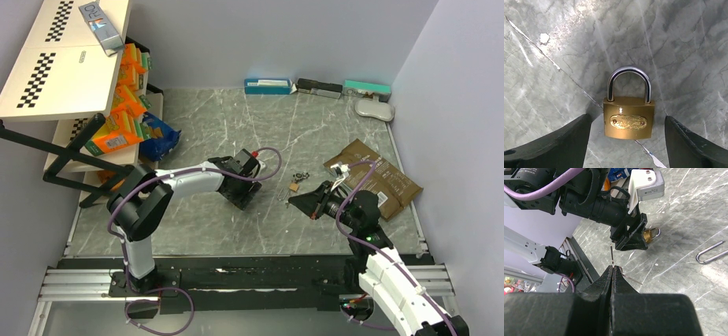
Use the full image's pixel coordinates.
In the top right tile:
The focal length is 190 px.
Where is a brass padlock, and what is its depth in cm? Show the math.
Position in the image: (628, 119)
Edges: (629, 66), (629, 139)
Apparent size = 139 - 66 = 73 px
True size: about 5.5 cm
Depth = focal length * true size / apparent size = 190 * 5.5 / 73 = 14.3 cm
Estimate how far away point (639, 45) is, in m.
0.123
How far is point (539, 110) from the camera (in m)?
0.149
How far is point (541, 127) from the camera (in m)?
0.158
